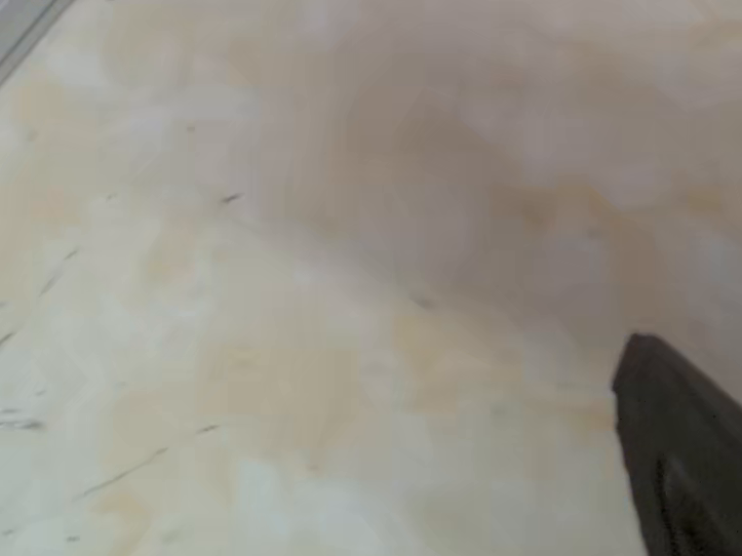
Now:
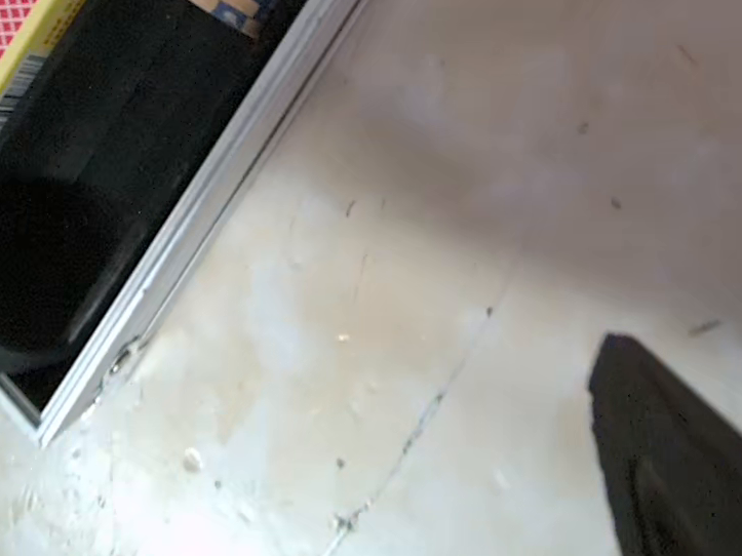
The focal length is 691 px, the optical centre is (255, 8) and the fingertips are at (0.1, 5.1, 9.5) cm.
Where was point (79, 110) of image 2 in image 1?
out of view
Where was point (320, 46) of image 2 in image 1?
[20, 27]
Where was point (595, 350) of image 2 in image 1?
[167, 215]
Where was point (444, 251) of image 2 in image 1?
[87, 162]
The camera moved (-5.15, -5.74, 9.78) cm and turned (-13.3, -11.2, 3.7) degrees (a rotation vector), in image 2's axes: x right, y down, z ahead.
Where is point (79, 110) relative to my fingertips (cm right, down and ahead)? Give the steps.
Same point in image 1: out of view, so can't triangulate
Estimated depth: about 18.2 cm
Right of the camera: about -4.6 cm
Down from the camera: about 2.5 cm
Offset = (right, down, depth) - fingertips = (-4.6, 2.5, 18.2) - (0.1, 5.1, 9.5) = (-4.7, -2.6, 8.7) cm
Is that point where the fingertips would close? no
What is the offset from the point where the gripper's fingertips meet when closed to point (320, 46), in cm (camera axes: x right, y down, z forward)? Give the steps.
Same point in image 1: (20, 27)
Lens distortion: small
Corrected for the turn = (20, 27) rotated by (13.3, 11.2, -3.7) degrees = (157, -122)
Shift in y = -122 - 46 = -168 px
Pixels from centre = -122 - 8 = -130 px
Depth = (focal length * move down - pixels from centre * move ahead) / shift = (691 * (-5.74) - (-130) * 9.78) / (-168) = (-3966.34 - (-1271.4)) / (-168) = -2694.94 / (-168) = 16.0 cm
Right of the camera = (x - centre x) * depth / focal length = (320 - 255) * 16.0 / 691 = 1.5 cm
Down from the camera = (y - centre y) * depth / focal length = (46 - 8) * 16.0 / 691 = 0.9 cm
Offset = (right, down, depth) - fingertips = (1.5, 0.9, 16.0) - (0.1, 5.1, 9.5) = (1.4, -4.2, 6.5) cm
Is that point where the fingertips would close? no
